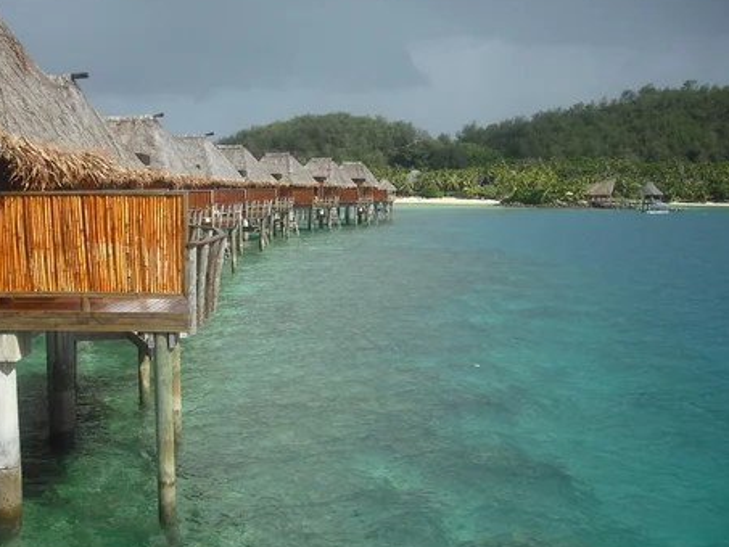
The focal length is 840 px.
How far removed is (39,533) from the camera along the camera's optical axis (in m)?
8.32

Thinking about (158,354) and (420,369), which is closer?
(158,354)

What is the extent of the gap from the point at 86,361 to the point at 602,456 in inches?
357

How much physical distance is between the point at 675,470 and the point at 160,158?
57.1 feet

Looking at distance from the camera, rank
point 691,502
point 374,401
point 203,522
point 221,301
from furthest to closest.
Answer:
point 221,301, point 374,401, point 691,502, point 203,522

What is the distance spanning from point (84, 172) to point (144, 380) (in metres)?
4.22

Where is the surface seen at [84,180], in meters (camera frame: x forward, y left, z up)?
(9.45, 3.19, 1.06)

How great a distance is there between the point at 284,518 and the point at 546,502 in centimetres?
318

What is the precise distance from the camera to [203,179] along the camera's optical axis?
27783 mm

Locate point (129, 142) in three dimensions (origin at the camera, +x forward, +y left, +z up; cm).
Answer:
(2439, 690, 385)

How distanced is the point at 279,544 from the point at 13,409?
9.72 ft

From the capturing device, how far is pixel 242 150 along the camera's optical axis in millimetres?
41609

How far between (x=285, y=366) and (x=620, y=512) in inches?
295

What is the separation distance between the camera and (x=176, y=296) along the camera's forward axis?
24.4 feet

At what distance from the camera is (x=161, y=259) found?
24.2 feet

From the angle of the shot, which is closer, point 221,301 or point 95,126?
point 95,126

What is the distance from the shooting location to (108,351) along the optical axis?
628 inches

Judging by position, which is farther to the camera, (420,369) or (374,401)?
(420,369)

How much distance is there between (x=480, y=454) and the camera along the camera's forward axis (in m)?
11.6

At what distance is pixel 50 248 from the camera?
738 cm

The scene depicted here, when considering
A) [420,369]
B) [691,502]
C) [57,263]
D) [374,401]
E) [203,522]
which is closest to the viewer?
[57,263]

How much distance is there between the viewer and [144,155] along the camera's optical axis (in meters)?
23.9

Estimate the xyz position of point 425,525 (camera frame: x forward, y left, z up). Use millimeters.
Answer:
(9244, -668, -2767)
